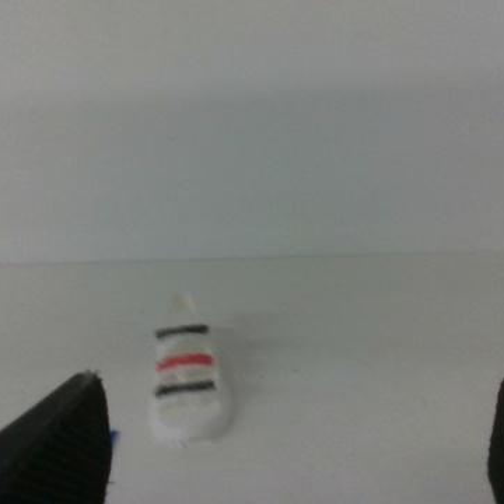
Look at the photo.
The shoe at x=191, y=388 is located 34.3 cm from the end effector's fingertips.
